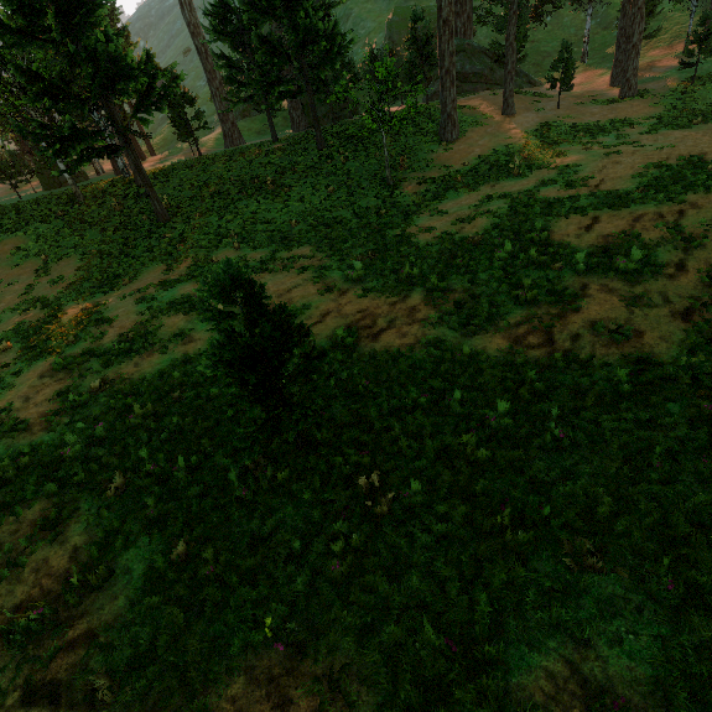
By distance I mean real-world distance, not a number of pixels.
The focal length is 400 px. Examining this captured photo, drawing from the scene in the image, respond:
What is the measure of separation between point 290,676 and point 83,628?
10.2 ft

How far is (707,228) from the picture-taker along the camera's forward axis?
1059 centimetres

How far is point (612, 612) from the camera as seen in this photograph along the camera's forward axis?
13.7ft

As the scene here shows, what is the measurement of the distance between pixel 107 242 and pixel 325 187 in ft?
40.1

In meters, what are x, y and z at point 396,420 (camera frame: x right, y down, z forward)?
(0.76, 1.19, 7.28)

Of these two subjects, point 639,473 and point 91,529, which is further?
point 91,529

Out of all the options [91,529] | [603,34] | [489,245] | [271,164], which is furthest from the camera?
[603,34]

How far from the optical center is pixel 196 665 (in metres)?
4.53

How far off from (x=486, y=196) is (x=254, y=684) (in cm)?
1806

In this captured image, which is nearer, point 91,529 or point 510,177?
point 91,529

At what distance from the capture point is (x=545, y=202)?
14.6 meters

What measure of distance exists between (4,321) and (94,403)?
10.9 m

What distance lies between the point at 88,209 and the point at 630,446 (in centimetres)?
2905

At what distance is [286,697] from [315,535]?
1.84 m

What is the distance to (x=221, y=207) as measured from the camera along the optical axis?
72.3 feet

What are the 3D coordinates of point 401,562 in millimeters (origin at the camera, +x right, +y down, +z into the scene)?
(595, 2668, 5062)

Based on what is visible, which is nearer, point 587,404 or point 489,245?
point 587,404

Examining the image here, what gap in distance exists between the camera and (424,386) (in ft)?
26.0

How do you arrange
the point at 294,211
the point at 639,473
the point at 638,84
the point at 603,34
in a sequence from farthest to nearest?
1. the point at 603,34
2. the point at 638,84
3. the point at 294,211
4. the point at 639,473

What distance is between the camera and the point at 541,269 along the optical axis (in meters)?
10.8

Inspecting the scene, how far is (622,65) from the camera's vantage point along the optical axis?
2917cm

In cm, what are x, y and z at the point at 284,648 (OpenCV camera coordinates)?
(-82, 334, 447)

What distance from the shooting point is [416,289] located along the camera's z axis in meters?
11.6
